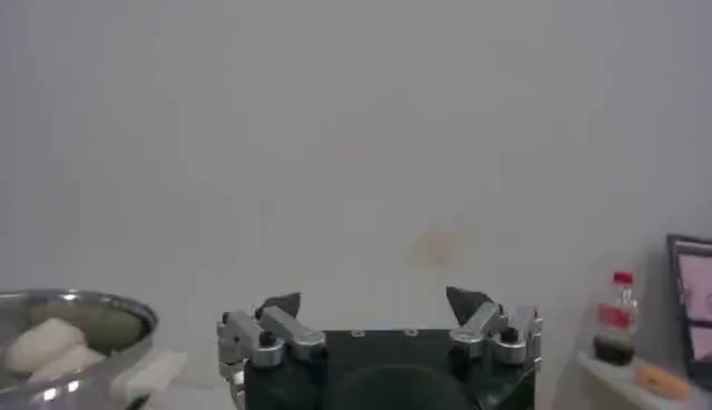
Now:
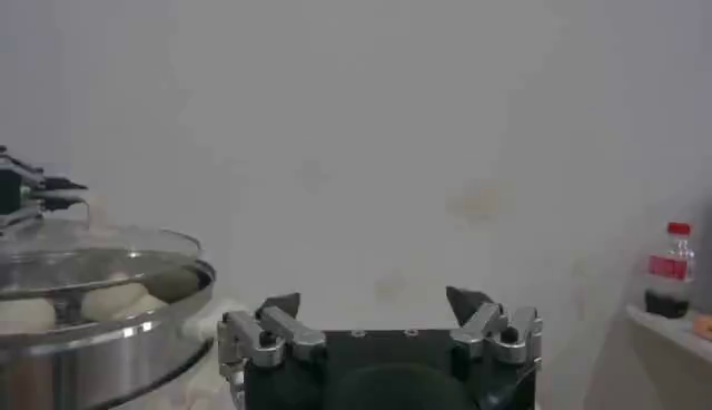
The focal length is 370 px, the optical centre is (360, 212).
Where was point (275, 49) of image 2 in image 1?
[242, 92]
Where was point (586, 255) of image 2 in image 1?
[540, 302]
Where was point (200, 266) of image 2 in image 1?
[141, 311]
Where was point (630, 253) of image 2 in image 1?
[580, 300]
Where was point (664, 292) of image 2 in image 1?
[611, 340]
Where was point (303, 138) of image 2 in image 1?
[266, 179]
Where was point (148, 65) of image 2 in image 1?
[113, 100]
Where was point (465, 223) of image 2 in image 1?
[424, 268]
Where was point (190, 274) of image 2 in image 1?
[131, 318]
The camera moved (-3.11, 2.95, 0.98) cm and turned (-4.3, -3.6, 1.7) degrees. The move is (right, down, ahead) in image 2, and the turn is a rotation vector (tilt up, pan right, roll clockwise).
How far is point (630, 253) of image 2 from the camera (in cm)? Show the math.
In image 1: (580, 300)
Lens distortion: small
Corrected for the turn = (580, 300) rotated by (4.3, 3.6, -1.7) degrees = (611, 267)
Disparity in x = 611 − 630 = -19 px
Pixels from centre = 611 − 360 = 251 px
Depth = (focal length × move right − pixels from centre × move ahead) ÷ disparity = (370 × (-3.11) − 251 × 0.98) ÷ (-19) = (-1150.7 − 245.98) ÷ (-19) = -1396.68 ÷ (-19) = 73.5 cm
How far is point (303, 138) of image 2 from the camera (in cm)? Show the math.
In image 1: (266, 179)
Lens distortion: small
Corrected for the turn = (266, 179) rotated by (4.3, 3.6, -1.7) degrees = (288, 154)
Disparity in y = 154 − 138 = 16 px
Pixels from centre = 154 − 212 = -58 px
Depth = (focal length × move down − pixels from centre × move ahead) ÷ disparity = (370 × 2.95 − (-58) × 0.98) ÷ 16 = (1091.5 − (-56.84)) ÷ 16 = 1148.34 ÷ 16 = 71.8 cm
